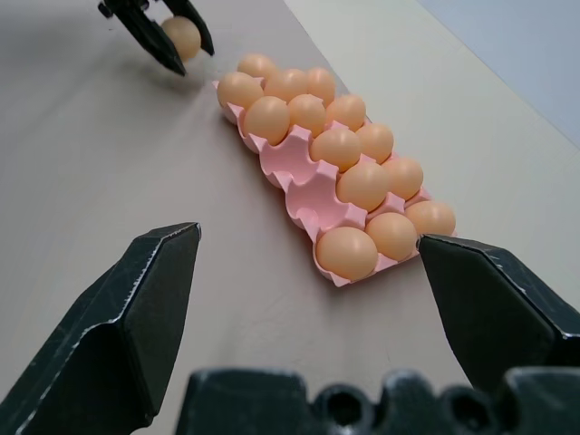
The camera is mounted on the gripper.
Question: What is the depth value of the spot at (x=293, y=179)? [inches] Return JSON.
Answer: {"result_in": 11.1}

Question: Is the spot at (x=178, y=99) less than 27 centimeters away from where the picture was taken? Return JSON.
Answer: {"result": false}

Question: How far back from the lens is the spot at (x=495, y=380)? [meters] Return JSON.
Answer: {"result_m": 0.070}

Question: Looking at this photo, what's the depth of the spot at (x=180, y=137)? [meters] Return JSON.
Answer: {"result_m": 0.314}

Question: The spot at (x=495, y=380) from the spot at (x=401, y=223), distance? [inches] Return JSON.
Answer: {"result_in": 8.0}

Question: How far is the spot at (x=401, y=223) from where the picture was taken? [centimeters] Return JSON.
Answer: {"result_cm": 26.6}

